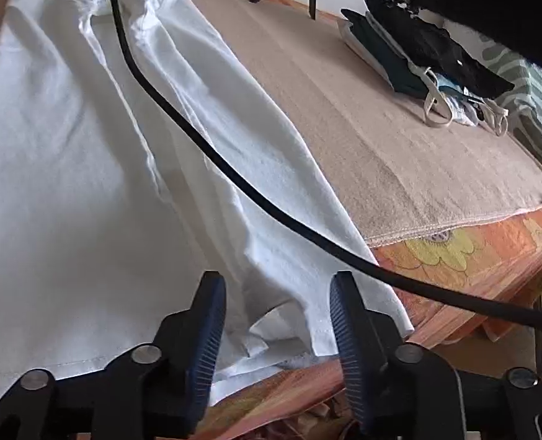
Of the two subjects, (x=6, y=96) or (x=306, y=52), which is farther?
(x=306, y=52)

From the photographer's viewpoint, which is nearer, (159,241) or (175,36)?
(159,241)

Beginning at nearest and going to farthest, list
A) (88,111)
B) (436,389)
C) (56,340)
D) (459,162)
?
(436,389), (56,340), (88,111), (459,162)

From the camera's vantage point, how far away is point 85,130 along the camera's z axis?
7.31 inches

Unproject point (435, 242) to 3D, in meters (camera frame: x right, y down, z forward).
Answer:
(0.113, 0.017, 0.248)

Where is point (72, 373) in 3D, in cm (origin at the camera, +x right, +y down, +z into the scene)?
(-6.7, 5.3, 10.9)

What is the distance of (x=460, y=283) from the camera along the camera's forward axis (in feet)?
0.752

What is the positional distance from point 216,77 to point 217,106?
0.045m

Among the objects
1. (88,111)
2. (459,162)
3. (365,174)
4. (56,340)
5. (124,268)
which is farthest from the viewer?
(459,162)

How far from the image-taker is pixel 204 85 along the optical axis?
0.264 m

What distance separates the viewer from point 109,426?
58mm

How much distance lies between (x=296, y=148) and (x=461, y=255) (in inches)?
5.56

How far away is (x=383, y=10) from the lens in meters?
0.485

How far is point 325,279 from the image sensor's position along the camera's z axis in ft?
0.594

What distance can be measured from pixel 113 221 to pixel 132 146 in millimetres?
52

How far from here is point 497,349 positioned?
715mm

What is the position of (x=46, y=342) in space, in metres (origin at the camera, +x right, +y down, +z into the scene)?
(-0.077, 0.044, 0.112)

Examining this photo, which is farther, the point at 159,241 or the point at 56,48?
the point at 56,48

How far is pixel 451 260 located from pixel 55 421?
0.804 ft

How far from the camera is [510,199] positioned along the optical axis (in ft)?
1.221

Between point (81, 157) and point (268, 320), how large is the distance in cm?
11.9

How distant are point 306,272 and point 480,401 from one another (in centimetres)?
11.7

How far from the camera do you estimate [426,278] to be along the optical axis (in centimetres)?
21.7
